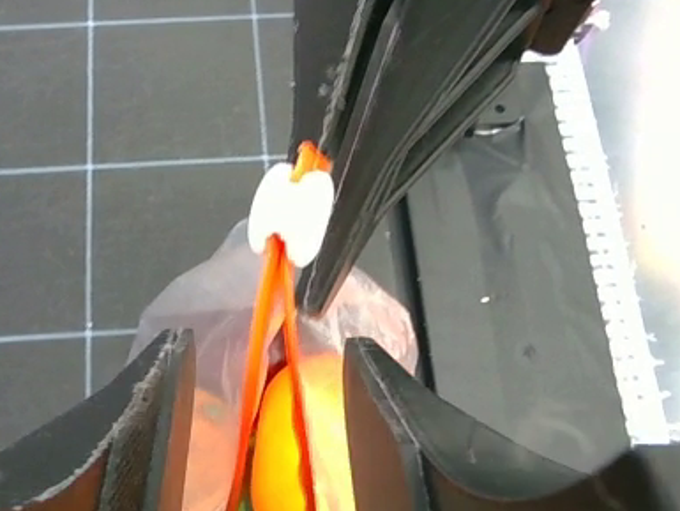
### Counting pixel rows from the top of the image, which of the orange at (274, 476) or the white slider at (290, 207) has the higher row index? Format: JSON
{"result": "the orange"}

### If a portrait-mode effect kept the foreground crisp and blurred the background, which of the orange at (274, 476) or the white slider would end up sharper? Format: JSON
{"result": "the white slider"}

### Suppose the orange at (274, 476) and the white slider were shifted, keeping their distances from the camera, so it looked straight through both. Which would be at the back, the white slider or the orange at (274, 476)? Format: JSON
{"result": "the orange"}

